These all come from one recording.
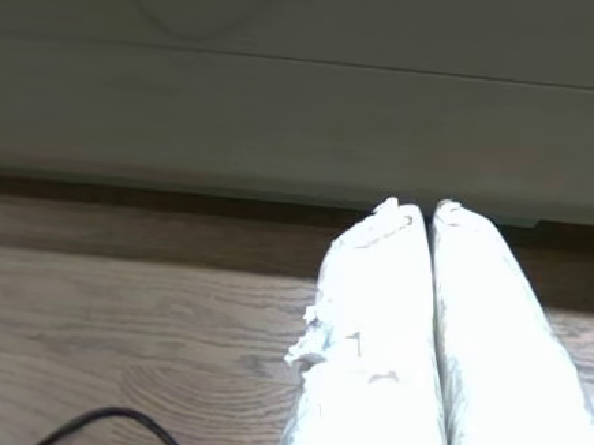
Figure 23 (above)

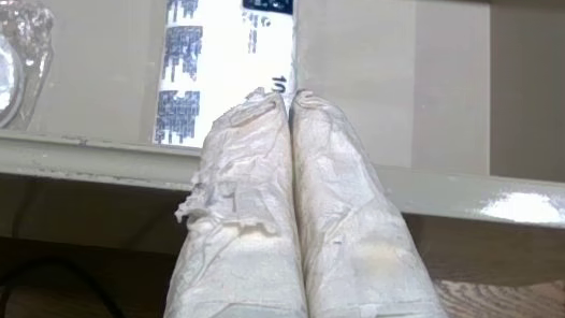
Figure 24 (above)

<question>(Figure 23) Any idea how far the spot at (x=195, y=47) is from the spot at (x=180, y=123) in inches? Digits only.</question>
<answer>5.0</answer>
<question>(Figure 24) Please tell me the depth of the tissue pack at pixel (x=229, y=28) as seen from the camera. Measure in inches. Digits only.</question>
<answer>19.2</answer>
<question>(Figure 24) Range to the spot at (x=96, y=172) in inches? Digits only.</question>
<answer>11.4</answer>
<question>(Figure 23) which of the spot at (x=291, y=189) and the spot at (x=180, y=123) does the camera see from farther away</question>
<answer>spot at (x=291, y=189)</answer>
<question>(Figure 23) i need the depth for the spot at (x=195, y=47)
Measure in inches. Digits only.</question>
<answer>23.8</answer>
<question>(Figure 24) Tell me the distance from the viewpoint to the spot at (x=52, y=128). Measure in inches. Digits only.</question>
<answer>19.9</answer>
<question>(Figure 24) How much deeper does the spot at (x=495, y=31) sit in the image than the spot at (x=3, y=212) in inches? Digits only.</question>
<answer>6.5</answer>
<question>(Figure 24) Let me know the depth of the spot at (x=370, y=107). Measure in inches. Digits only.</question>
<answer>20.6</answer>
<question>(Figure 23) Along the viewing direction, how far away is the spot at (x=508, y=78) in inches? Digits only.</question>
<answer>23.2</answer>
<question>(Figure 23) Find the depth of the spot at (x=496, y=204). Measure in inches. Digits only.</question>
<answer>31.7</answer>
